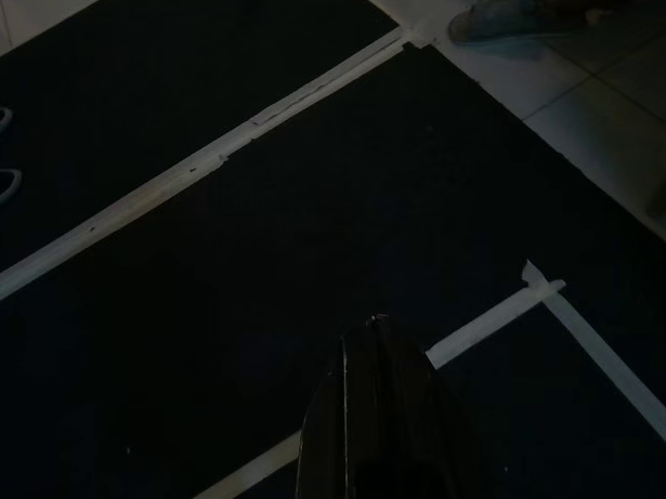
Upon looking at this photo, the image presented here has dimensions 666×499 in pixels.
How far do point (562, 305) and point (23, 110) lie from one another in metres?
1.147

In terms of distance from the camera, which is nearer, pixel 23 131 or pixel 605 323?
pixel 605 323

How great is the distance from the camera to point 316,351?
60.5cm

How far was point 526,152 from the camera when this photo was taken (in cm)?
67.7

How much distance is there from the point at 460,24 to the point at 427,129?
0.793 feet

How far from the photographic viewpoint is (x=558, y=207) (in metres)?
0.622

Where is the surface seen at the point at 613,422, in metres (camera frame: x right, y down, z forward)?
(0.321, 0.198, 0.495)

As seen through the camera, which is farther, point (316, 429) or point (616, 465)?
point (616, 465)

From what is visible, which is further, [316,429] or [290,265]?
[290,265]

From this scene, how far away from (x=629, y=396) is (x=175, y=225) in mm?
695

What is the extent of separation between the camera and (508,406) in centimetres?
52.6

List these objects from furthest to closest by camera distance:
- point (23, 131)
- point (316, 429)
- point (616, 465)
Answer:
point (23, 131), point (616, 465), point (316, 429)

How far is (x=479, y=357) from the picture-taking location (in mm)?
556

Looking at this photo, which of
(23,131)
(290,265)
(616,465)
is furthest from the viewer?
(23,131)

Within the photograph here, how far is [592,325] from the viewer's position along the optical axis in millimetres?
542

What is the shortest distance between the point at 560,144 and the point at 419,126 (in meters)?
0.223

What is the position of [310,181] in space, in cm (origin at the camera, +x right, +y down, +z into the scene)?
(-3.8, -11.5, 73.2)

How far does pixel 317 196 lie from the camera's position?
71.4 cm

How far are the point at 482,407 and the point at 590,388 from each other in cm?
12.8

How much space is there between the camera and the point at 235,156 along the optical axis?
2.590ft

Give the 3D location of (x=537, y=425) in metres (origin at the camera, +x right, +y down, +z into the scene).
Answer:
(0.241, 0.208, 0.511)

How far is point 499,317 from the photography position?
1.874ft

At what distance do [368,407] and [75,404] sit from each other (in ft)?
2.355
